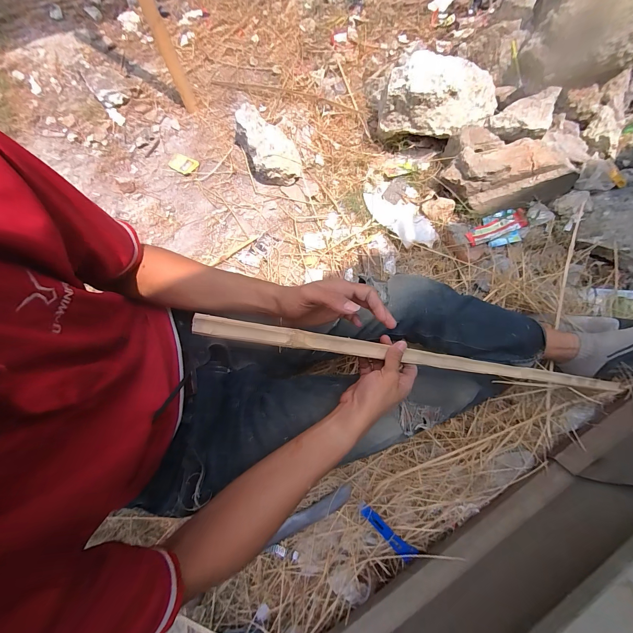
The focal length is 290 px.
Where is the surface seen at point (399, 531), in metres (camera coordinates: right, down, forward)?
(0.181, 0.468, 0.634)

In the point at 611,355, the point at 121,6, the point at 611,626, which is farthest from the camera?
the point at 121,6

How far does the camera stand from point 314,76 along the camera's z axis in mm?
1145

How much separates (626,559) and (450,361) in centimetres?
33.1

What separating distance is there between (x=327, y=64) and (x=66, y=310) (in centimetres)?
134.7

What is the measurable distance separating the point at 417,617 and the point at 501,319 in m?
0.588

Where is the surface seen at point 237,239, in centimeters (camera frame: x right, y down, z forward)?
(-26.4, -25.7, 97.2)

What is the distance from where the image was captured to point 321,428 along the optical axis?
1.267 feet

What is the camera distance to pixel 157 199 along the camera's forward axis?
1.013m

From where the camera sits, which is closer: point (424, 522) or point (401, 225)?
point (424, 522)

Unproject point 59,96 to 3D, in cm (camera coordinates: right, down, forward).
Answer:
(-99.1, -84.8, 112.6)

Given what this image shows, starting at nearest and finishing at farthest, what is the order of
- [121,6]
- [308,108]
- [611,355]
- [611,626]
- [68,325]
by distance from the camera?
[68,325] → [611,626] → [611,355] → [308,108] → [121,6]

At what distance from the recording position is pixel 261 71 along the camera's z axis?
1164mm

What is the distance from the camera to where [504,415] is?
0.727 meters

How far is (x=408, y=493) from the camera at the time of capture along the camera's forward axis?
0.660m

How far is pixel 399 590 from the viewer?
0.574 meters

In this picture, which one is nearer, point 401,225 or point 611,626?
point 611,626

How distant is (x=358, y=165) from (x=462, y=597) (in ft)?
3.778

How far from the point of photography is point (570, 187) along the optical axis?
0.854 m

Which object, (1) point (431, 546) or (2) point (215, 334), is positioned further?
(1) point (431, 546)

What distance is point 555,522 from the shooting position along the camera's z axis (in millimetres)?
537

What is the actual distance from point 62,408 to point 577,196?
1.244 meters

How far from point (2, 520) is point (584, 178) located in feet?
4.290
